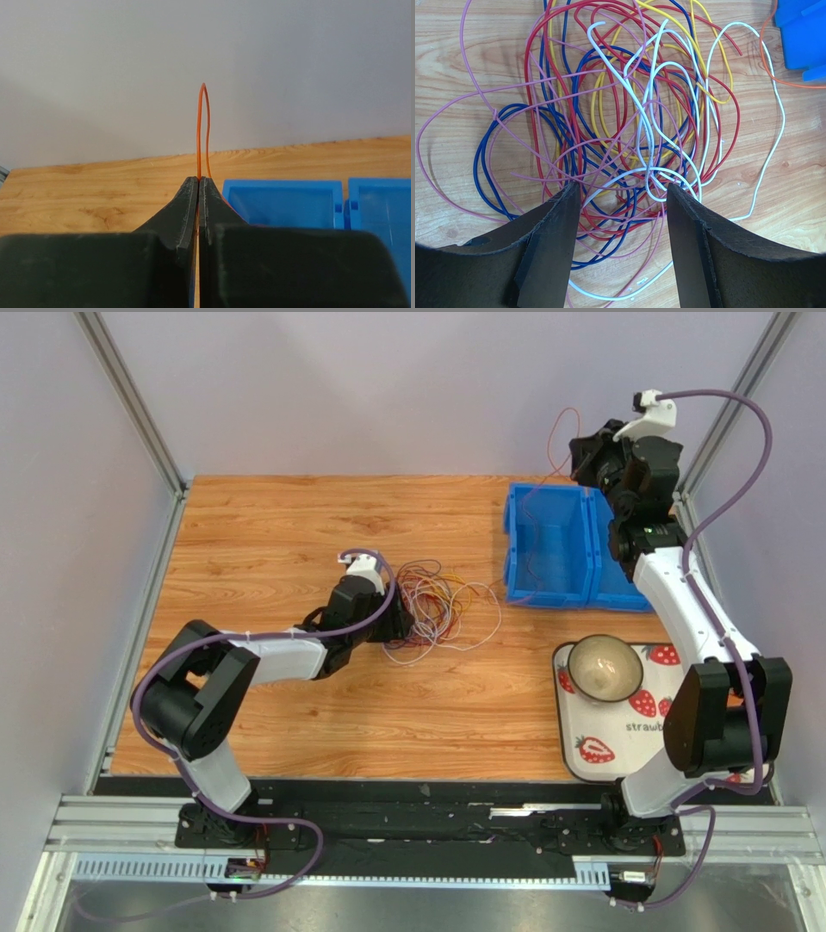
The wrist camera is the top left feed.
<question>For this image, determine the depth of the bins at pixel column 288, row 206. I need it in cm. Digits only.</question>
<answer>40.1</answer>
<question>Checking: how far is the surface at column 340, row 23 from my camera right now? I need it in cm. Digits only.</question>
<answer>32.3</answer>
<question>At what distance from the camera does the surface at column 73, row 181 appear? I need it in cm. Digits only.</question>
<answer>68.3</answer>
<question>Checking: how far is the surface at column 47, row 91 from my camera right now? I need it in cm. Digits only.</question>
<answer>49.5</answer>
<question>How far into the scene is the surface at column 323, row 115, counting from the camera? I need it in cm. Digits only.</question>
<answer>45.2</answer>
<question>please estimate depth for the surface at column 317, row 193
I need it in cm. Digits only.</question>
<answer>35.7</answer>
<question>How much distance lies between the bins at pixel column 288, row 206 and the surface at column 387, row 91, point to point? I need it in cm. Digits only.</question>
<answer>21.5</answer>
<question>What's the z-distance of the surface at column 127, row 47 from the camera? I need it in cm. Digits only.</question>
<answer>39.2</answer>
